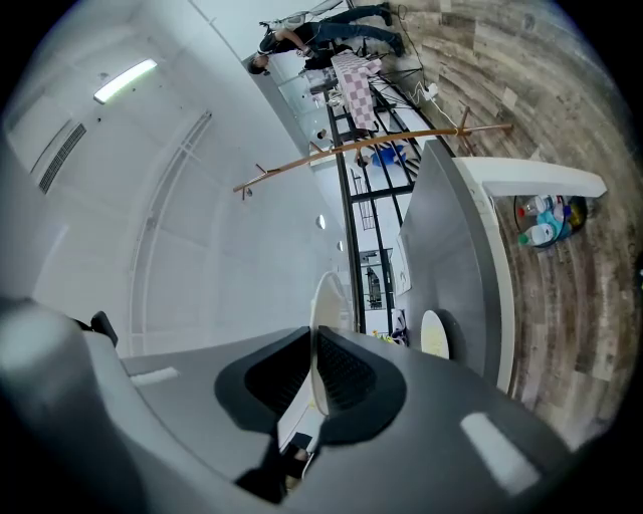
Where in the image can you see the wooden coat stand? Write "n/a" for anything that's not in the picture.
(372, 142)
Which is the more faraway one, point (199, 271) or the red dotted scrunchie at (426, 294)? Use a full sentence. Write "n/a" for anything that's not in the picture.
n/a
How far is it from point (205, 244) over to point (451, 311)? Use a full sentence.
A straight line from point (205, 244) to point (451, 311) would be 3.23 meters long.
